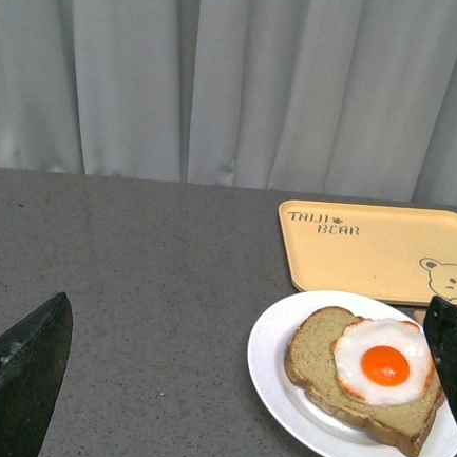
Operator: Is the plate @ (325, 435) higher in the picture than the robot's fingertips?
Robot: No.
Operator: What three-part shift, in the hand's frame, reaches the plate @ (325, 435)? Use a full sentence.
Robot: My fingers reach the plate @ (325, 435) once I move 3.5 in to the right, 10.0 in down and 5.4 in forward.
